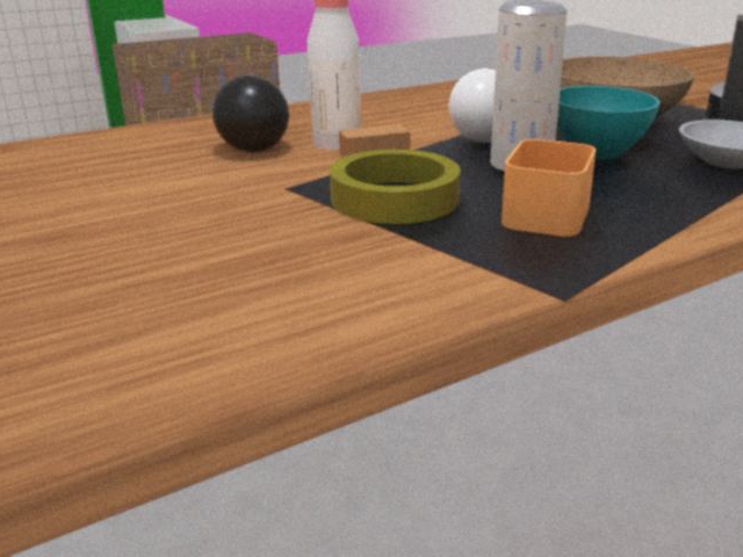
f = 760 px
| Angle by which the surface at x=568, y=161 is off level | 90° |
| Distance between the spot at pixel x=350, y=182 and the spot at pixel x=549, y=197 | 14.2 centimetres |
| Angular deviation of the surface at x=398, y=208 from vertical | 0° |
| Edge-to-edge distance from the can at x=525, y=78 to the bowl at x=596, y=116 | 1.3 centimetres |
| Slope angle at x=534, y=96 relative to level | 90° |
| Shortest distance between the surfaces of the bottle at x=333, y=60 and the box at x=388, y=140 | 0.8 centimetres |
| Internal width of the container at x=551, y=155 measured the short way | 5.2 centimetres |
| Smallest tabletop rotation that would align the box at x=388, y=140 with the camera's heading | 73° |
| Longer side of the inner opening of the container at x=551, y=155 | 6.8 centimetres |
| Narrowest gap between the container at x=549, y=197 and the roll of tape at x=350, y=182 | 3.8 centimetres |
